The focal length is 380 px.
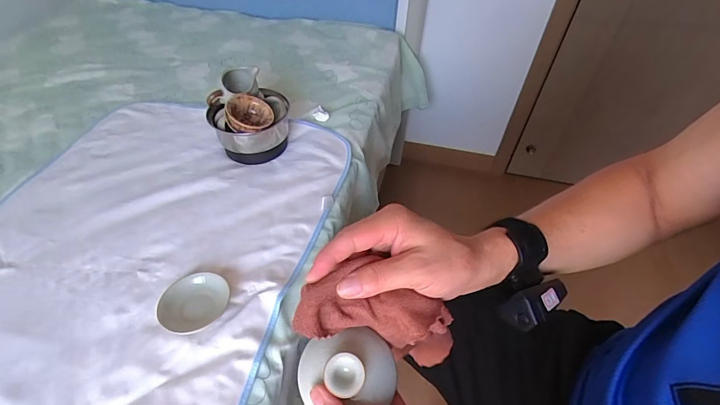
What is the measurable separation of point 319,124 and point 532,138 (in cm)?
91.7

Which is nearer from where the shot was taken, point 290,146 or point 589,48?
point 290,146

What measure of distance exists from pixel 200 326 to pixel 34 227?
377 mm

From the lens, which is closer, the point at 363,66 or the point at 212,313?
the point at 212,313

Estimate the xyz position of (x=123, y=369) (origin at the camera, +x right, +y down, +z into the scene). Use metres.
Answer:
(-0.301, 0.214, 0.457)

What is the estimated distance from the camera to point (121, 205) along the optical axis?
0.66 metres

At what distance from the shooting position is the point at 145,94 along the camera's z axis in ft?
3.01

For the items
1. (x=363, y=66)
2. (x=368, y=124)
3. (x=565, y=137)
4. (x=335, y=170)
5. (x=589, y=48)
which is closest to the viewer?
(x=335, y=170)

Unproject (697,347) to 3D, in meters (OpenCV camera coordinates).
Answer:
(0.243, 0.105, 0.284)

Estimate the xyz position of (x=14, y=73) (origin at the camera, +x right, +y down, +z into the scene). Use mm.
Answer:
(-897, -335, 940)

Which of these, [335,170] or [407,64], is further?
[407,64]

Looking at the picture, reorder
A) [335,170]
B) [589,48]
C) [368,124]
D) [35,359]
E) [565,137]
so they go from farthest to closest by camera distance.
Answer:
[565,137] → [589,48] → [368,124] → [335,170] → [35,359]

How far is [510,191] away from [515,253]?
1360 mm

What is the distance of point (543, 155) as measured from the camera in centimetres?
145.6

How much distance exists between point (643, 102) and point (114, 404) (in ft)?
4.99

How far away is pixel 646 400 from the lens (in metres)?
0.29

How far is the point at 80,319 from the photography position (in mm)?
504

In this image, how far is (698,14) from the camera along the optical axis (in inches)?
42.04

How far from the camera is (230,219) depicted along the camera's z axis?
64.0 centimetres

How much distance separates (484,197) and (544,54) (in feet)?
1.94

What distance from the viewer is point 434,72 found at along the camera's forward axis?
134.5 centimetres

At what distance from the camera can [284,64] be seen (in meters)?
1.08

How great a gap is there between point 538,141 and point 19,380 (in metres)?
1.52
